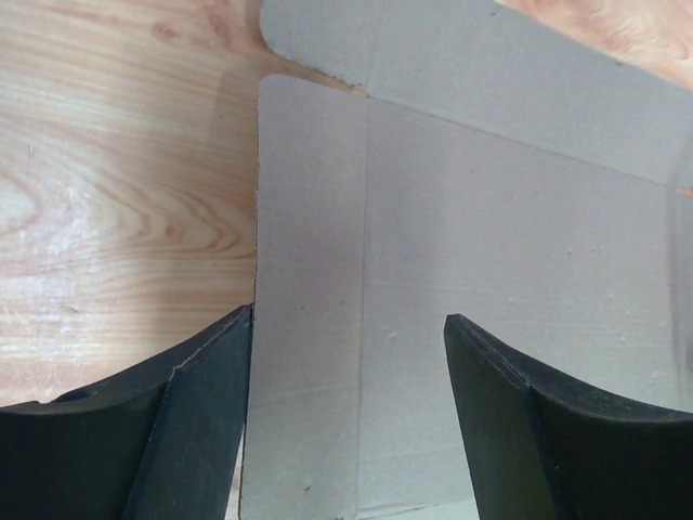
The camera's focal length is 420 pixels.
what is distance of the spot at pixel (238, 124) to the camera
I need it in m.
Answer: 0.172 meters
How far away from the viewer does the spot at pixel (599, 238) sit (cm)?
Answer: 25.9 centimeters
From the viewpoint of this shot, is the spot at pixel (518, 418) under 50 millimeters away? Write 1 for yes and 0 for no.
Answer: 0
